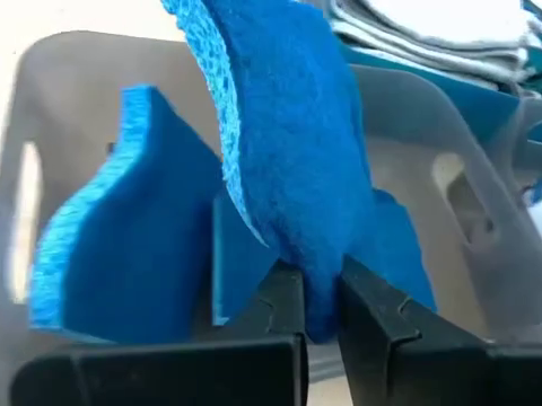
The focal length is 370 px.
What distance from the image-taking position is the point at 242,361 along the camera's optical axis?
3.5cm

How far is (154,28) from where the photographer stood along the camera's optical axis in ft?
0.939

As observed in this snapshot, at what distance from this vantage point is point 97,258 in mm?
126

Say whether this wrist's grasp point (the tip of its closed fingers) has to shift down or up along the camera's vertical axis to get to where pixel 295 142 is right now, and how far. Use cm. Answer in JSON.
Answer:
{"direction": "up", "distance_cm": 3.5}

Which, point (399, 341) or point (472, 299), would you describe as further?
point (472, 299)

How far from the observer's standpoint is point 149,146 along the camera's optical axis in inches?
5.84

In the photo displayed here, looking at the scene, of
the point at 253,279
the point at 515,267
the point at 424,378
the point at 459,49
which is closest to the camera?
the point at 424,378

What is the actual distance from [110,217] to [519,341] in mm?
218

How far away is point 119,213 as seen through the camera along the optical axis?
135 mm

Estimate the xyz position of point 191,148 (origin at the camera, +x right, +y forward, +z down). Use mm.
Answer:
(-36, 170, -25)

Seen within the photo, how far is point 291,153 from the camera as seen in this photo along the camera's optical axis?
9.2 centimetres

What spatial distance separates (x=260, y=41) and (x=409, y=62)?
0.720ft

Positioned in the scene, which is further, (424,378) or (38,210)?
(38,210)

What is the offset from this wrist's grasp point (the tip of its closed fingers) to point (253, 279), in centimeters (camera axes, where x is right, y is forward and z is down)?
(-2.3, 3.5, 1.1)

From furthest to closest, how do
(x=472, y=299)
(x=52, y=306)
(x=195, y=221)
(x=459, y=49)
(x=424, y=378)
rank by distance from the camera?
(x=459, y=49) > (x=472, y=299) > (x=195, y=221) > (x=52, y=306) > (x=424, y=378)

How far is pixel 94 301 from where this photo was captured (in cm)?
12.3

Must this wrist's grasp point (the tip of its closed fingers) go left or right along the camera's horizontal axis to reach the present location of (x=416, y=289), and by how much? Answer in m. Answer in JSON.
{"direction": "right", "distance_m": 0.054}

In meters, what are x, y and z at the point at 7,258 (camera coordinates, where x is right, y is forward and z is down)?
(-0.117, 0.166, 0.025)

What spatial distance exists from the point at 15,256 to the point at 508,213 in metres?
0.264

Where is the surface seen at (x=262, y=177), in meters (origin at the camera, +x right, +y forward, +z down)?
(-0.002, 0.091, -0.006)

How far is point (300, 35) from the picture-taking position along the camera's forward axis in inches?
3.75

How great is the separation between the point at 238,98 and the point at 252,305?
48 millimetres

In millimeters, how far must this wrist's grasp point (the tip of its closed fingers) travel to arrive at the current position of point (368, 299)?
36

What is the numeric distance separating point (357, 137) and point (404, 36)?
20.6 centimetres

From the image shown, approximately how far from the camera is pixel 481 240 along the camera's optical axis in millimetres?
233

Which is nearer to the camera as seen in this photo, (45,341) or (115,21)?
(45,341)

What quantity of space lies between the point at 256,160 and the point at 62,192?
0.478ft
